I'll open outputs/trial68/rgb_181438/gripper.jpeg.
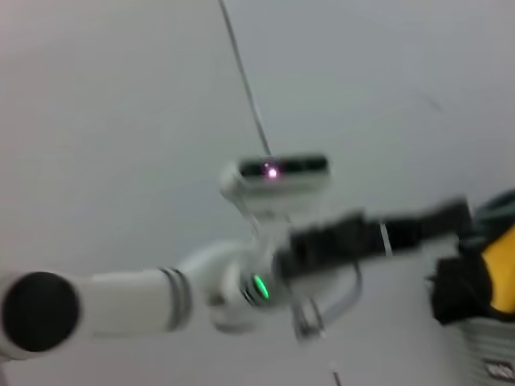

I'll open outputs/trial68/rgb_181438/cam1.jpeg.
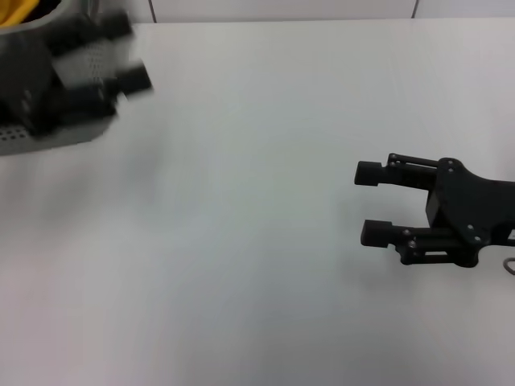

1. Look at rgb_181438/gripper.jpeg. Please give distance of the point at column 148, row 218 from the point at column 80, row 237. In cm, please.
Measured point to point, the point at column 148, row 218 and the point at column 80, row 237 are 8.7 centimetres apart.
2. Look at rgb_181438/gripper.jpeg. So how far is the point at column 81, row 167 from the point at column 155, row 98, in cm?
The point at column 155, row 98 lies at a distance from the point at column 81, row 167 of about 13.0 centimetres.
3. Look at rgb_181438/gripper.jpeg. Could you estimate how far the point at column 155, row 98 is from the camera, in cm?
The point at column 155, row 98 is at a depth of 83.2 centimetres.
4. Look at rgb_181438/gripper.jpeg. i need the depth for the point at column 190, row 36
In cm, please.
The z-distance from the camera to the point at column 190, row 36 is 84.2 centimetres.
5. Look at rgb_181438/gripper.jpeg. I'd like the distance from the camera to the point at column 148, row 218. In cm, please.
In camera coordinates, the point at column 148, row 218 has a depth of 81.5 centimetres.
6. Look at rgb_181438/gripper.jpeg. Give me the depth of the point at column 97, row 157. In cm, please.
The camera sees the point at column 97, row 157 at a depth of 82.0 centimetres.
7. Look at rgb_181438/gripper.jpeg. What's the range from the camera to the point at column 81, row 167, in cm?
The point at column 81, row 167 has a depth from the camera of 81.8 centimetres.
